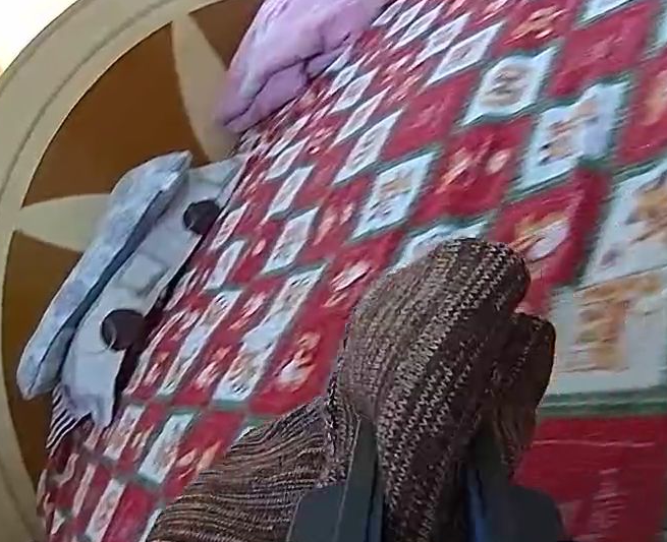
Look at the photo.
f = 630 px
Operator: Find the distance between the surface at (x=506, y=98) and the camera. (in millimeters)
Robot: It's about 475 millimeters away.
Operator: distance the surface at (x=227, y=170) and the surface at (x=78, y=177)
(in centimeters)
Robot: Just about 38.1 centimeters.
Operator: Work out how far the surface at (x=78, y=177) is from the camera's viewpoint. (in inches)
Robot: I'd estimate 50.3 inches.
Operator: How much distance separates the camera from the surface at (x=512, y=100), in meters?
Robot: That's 0.465 meters.
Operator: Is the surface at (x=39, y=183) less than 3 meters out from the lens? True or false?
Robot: True
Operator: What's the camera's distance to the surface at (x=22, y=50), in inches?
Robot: Roughly 48.0 inches.
